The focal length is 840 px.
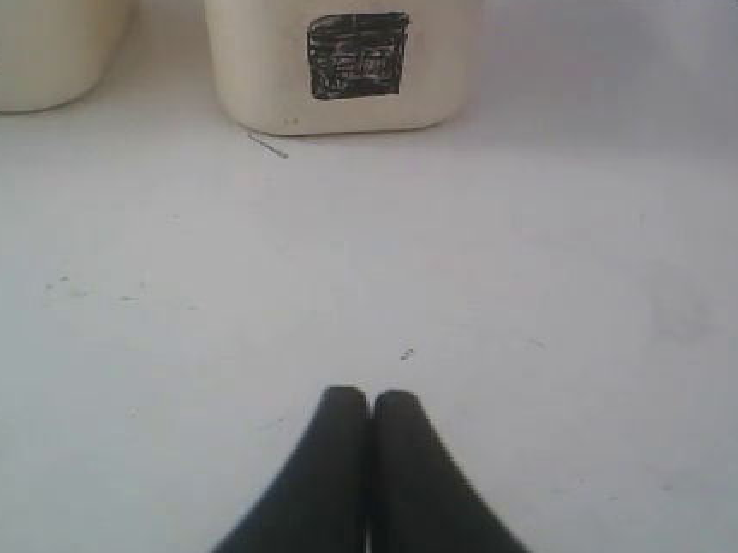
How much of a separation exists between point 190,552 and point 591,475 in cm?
14.8

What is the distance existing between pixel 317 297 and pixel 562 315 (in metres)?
0.114

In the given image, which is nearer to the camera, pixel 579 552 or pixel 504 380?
pixel 579 552

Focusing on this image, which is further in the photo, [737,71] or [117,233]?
[737,71]

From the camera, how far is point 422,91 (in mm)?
481

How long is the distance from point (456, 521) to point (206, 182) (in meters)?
0.419

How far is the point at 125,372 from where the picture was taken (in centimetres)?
36.1

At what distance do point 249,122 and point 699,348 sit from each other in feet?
0.900

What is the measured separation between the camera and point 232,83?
0.471 meters

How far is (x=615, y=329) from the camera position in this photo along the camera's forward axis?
0.384 m

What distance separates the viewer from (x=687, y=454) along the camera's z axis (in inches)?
13.06

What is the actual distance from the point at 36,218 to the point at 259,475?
0.213 m

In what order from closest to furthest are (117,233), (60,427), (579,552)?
(579,552)
(60,427)
(117,233)

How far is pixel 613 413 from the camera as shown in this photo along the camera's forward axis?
0.346 meters

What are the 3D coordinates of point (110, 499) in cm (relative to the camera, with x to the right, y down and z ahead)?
(-9.3, 8.0, 31.3)

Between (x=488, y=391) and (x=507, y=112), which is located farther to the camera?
(x=507, y=112)

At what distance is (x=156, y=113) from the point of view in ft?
1.771

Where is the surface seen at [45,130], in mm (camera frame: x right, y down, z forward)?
(-200, -90, 520)

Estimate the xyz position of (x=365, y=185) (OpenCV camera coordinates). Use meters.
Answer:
(-0.002, -0.052, 0.476)

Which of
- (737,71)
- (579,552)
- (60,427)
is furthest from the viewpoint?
(737,71)

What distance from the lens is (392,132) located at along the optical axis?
0.520 metres

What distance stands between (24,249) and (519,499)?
39.8 centimetres

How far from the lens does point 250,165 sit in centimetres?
49.3
